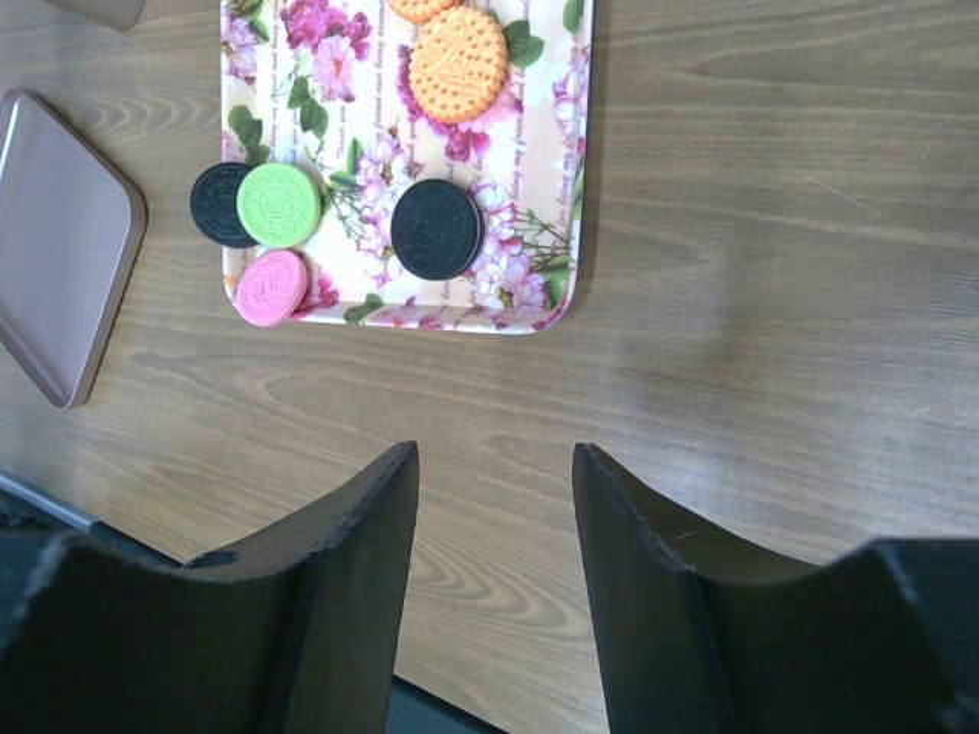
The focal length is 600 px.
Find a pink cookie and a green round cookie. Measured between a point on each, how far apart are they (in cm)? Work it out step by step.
Pink cookie: pixel (273, 283), depth ≈ 32.3 cm
Green round cookie: pixel (280, 205), depth ≈ 31.4 cm
Offset in the image plane ≈ 4.0 cm
Depth offset = 32.3 - 31.4 = 0.9 cm
Total distance = √(offset in the image plane² + depth offset²) = √(4.0² + 0.9²) = 4.1 cm
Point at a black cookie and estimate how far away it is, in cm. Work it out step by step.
Location: (436, 222)
Opposite edges: (437, 181), (437, 280)
Span in pixels = 280 - 181 = 99 px
Real span ≈ 4.5 cm
Depth = focal length · real span / span in pixels = 600 · 4.5 / 99 = 27.3 cm
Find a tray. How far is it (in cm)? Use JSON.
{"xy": [317, 100], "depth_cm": 31.5}
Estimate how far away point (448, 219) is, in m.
0.271
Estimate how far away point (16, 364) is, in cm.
49.4
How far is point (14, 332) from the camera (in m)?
0.488
